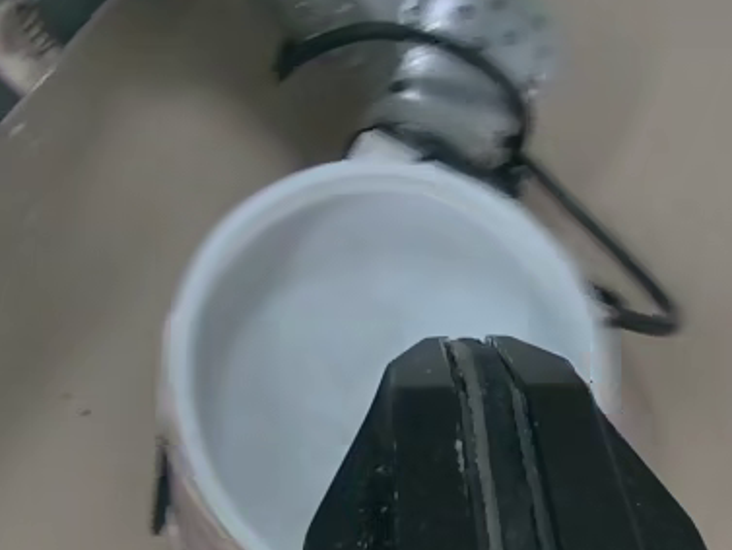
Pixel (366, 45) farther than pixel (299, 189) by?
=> ~111 millimeters
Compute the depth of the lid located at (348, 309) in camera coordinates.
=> ~129 millimeters
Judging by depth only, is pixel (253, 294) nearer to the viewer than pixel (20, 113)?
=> Yes
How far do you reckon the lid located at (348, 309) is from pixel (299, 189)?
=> ~22 millimeters
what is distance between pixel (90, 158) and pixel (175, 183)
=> ~29 millimeters
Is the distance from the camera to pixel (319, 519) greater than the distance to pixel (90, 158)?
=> No
